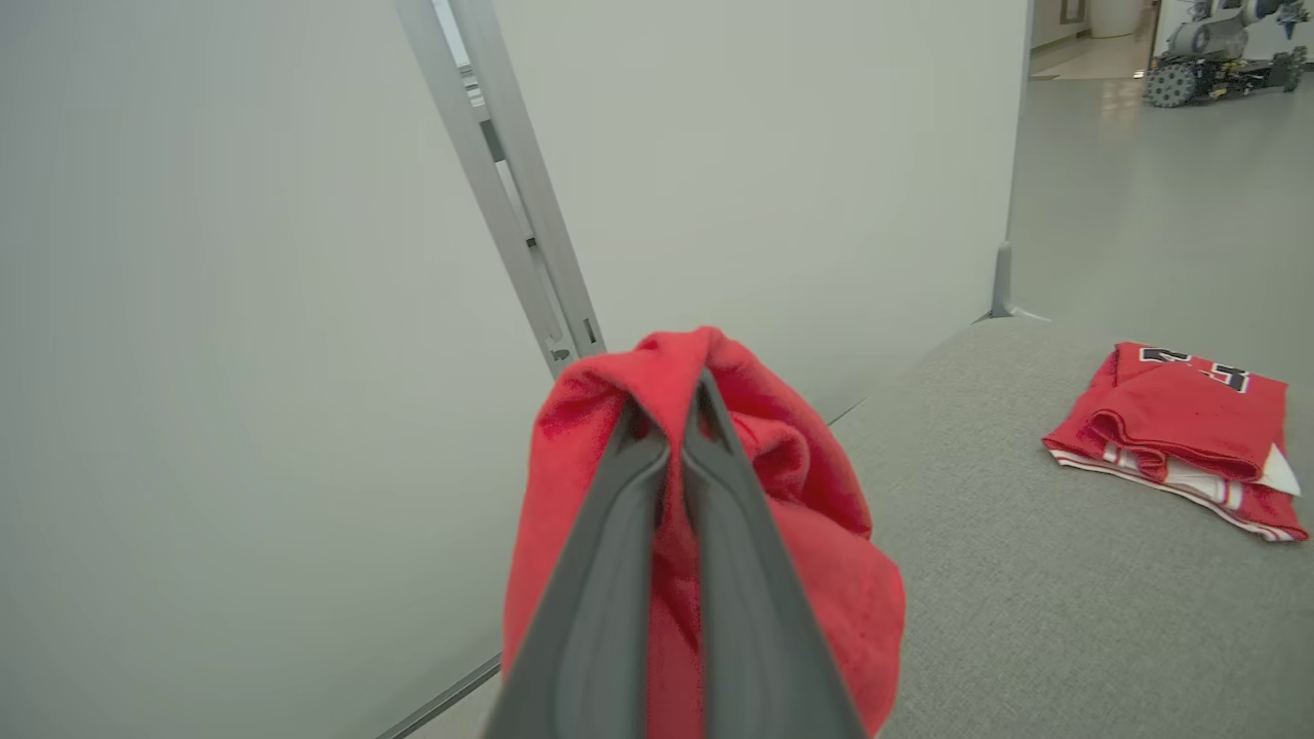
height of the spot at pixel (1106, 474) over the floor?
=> 0.0cm
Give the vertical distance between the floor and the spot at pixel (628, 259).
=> 18.2cm
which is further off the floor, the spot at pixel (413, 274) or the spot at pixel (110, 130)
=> The spot at pixel (110, 130)
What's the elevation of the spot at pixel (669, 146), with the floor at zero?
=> 29.7cm
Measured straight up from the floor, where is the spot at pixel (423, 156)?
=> 35.7cm
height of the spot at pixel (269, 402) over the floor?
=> 18.7cm
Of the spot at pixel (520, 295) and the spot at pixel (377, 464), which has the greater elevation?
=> The spot at pixel (520, 295)
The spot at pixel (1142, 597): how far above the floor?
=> 0.0cm
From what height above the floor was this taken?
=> 37.3cm
